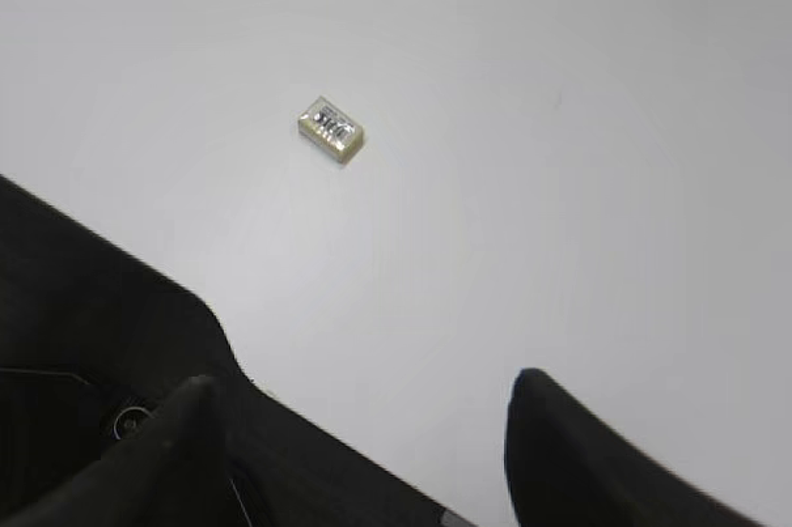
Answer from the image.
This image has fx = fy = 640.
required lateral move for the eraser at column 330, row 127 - Left.
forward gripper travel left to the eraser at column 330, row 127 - 25.7cm.
